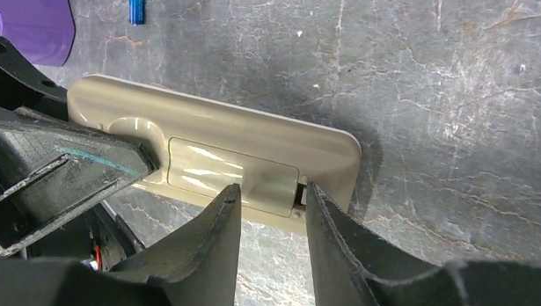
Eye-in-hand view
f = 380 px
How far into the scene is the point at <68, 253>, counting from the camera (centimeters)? 40.0 centimeters.
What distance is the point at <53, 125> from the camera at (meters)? 0.163 meters.
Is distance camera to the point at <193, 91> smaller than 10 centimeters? No.
